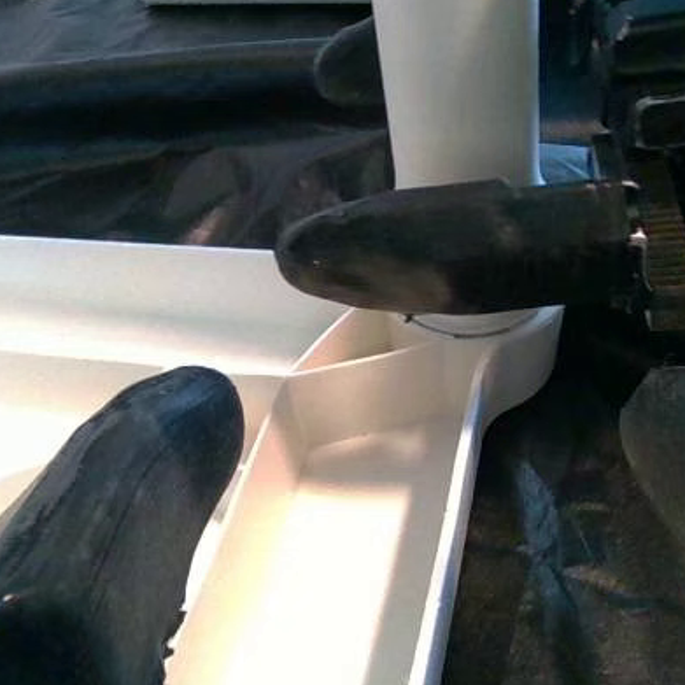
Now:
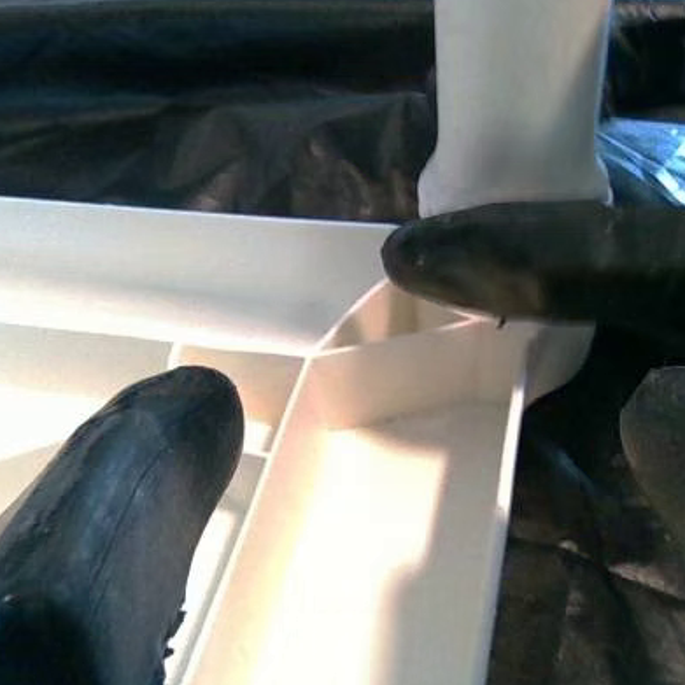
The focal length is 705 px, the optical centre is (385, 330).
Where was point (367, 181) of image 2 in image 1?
hidden
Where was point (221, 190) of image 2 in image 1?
[217, 223]
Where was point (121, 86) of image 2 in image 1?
[128, 128]
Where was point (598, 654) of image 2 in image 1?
[547, 648]
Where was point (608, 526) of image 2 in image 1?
[563, 531]
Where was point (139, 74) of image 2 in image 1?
[144, 116]
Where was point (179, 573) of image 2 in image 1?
on the gripper
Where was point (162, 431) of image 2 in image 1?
on the gripper
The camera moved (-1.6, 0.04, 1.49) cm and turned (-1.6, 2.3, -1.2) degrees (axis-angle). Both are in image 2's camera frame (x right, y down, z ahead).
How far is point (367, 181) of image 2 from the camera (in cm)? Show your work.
In image 1: hidden, so can't triangulate
Estimated depth ≈ 25.2 cm
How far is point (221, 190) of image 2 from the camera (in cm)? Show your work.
In image 1: (217, 223)
Lens distortion: small
Without the rotation = (217, 223) rotated by (1.6, -2.3, 1.2) degrees = (188, 198)
Shift in x = 188 − 221 = -33 px
Pixels from centre = 188 − 385 = -197 px
Depth = (focal length × move right − pixels from centre × move ahead) ÷ shift = (705 × (-1.6) − (-197) × 1.49) ÷ (-33) = (-1128 − (-293.53)) ÷ (-33) = -834.47 ÷ (-33) = 25.3 cm
